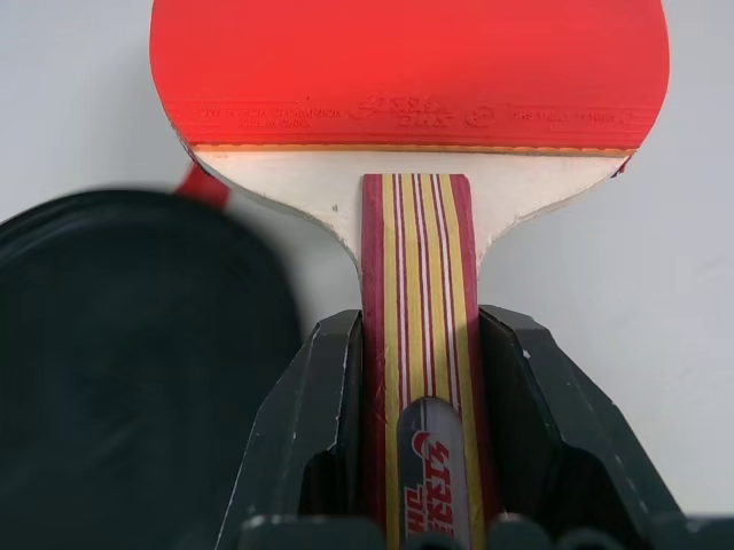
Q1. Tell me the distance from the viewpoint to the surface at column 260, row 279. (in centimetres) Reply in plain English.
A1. 20.1 cm from the camera.

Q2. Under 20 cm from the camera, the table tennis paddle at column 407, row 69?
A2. yes

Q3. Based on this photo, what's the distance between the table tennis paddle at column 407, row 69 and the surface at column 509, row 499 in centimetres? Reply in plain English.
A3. About 9.9 cm.

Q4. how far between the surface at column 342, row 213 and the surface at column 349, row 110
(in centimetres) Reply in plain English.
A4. Around 2.8 cm, point to point.

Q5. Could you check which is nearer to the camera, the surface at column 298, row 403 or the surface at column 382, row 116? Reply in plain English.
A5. Closer: the surface at column 298, row 403

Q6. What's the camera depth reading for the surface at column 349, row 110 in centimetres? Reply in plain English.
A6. 11.3 cm from the camera.

